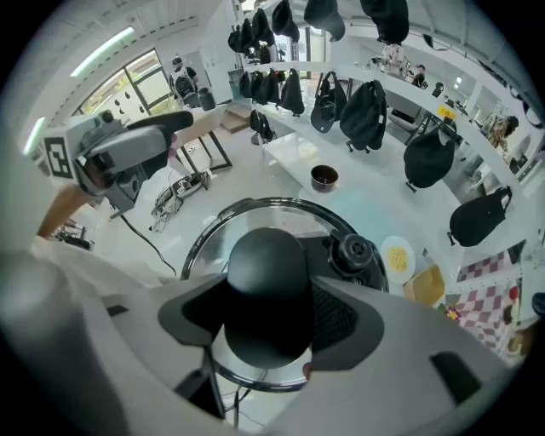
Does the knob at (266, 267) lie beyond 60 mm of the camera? yep
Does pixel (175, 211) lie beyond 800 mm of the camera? yep
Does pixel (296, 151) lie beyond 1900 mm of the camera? nope
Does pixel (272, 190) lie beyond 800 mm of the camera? yep
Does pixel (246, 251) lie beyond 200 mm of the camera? nope
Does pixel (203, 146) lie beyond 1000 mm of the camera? yep
